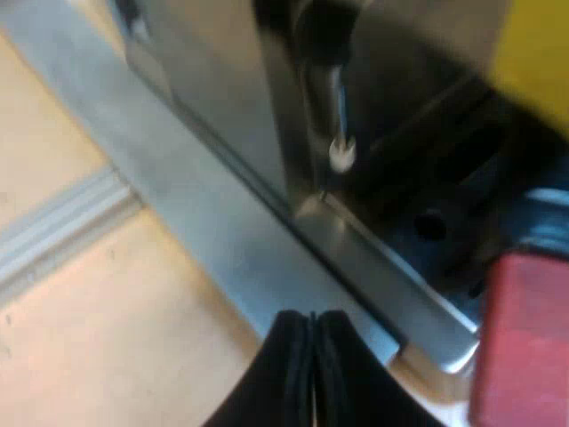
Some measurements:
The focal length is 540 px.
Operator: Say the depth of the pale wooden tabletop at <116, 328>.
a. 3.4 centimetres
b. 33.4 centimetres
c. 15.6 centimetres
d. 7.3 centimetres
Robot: b. 33.4 centimetres
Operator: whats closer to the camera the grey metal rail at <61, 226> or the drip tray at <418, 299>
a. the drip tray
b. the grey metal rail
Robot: a. the drip tray
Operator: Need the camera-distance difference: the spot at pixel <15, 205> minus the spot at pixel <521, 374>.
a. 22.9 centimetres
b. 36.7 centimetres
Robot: a. 22.9 centimetres
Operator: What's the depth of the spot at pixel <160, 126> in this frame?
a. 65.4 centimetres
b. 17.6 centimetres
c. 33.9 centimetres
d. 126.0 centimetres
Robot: c. 33.9 centimetres
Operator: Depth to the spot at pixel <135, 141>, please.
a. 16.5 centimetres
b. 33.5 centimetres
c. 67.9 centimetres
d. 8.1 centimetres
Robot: b. 33.5 centimetres
